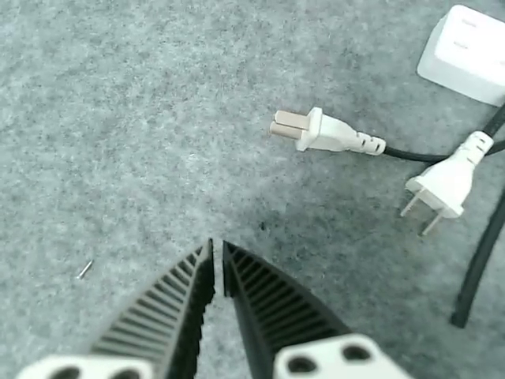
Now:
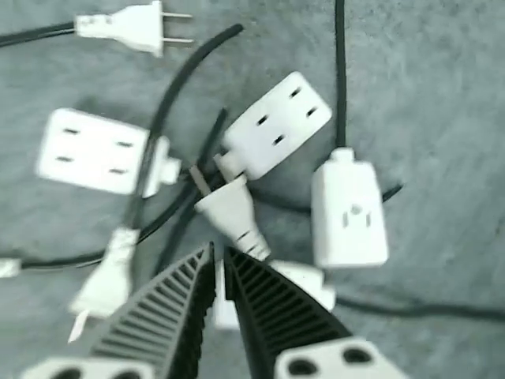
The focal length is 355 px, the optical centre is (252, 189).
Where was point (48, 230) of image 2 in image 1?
[405, 123]
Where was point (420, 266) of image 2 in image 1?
out of view
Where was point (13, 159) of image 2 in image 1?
[381, 59]
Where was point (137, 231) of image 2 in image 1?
[491, 141]
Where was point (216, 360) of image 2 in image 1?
out of view
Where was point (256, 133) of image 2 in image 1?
out of view
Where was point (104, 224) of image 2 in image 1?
[458, 128]
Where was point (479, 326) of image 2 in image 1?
out of view
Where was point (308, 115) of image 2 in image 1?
out of view
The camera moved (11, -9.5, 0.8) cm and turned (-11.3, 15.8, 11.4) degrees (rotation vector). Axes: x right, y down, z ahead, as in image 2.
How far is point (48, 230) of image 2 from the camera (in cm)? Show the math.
Match in image 1: (405, 123)
Lens distortion: small
Without the rotation = (405, 123) rotated by (11.3, -15.8, -11.4) degrees = (283, 35)
Shift in x = 283 − 48 = 235 px
Pixels from centre = 283 − 252 = 31 px
Depth = (focal length × move right − pixels from centre × move ahead) / shift = (355 × 11 − 31 × 0.8) / 235 = (3905 − 24.8) / 235 = 3880.2 / 235 = 16.5 cm
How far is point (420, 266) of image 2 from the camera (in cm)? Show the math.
Match in image 1: out of view, so can't triangulate
Estimated depth ≈ 20.2 cm
